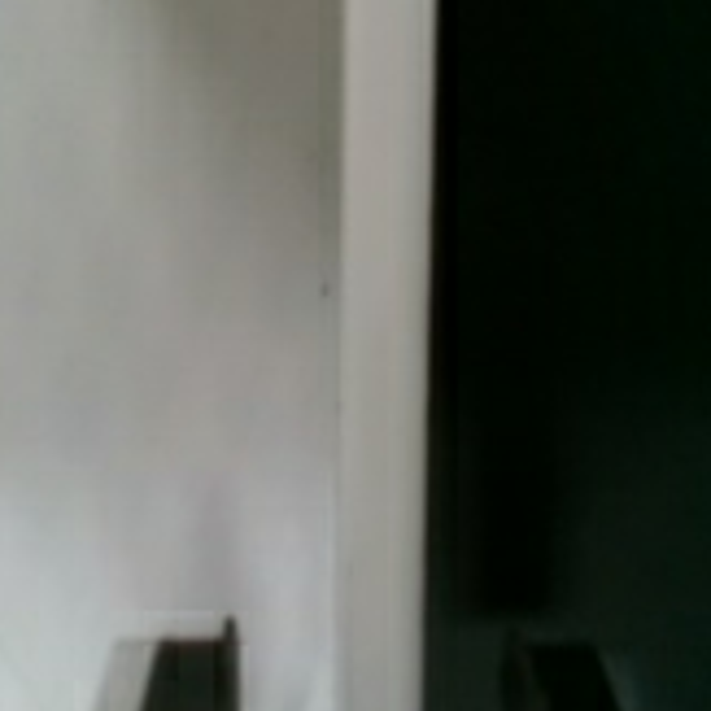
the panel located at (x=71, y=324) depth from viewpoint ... 0.08 m.
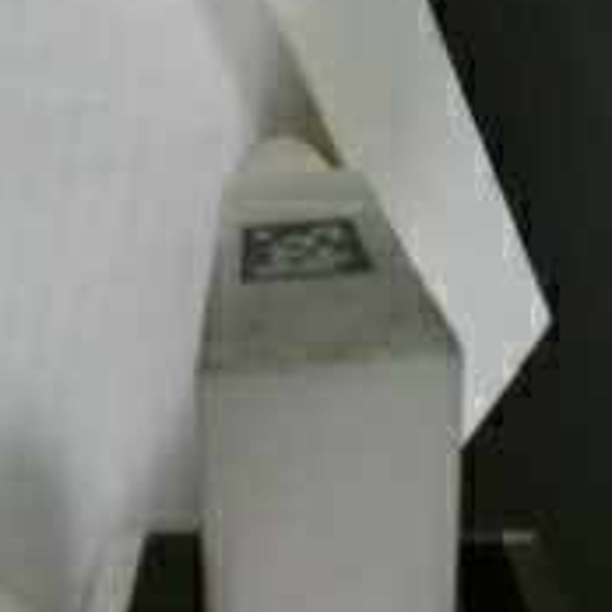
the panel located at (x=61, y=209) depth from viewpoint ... 0.15 m.
